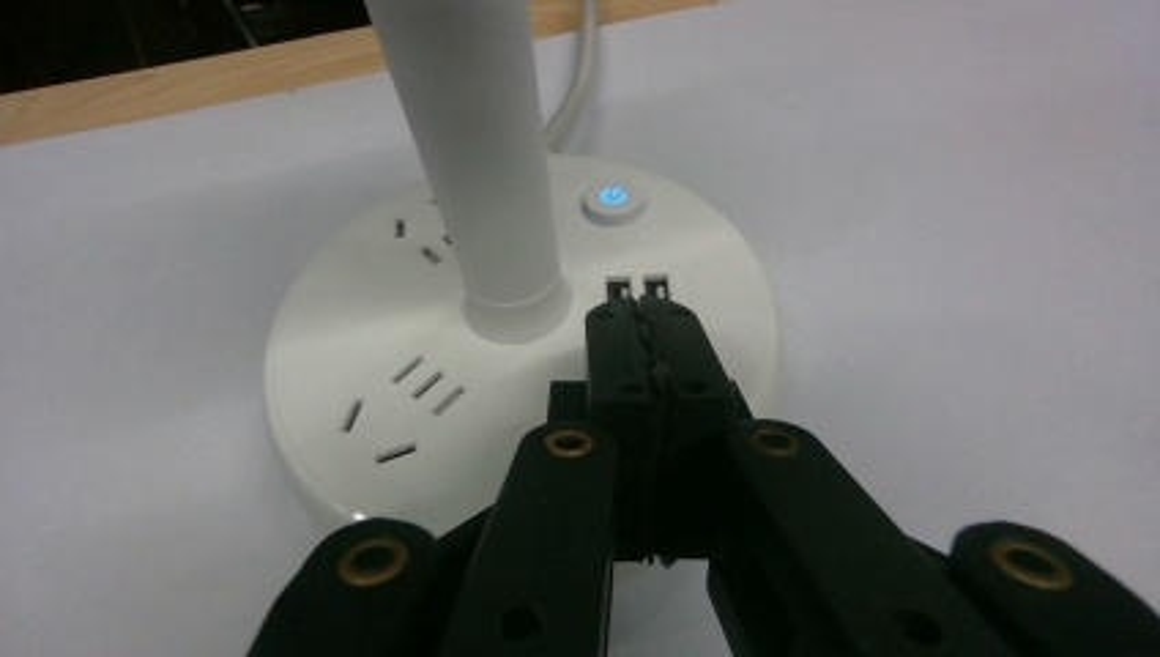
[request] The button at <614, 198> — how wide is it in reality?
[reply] approximately 1.5 centimetres
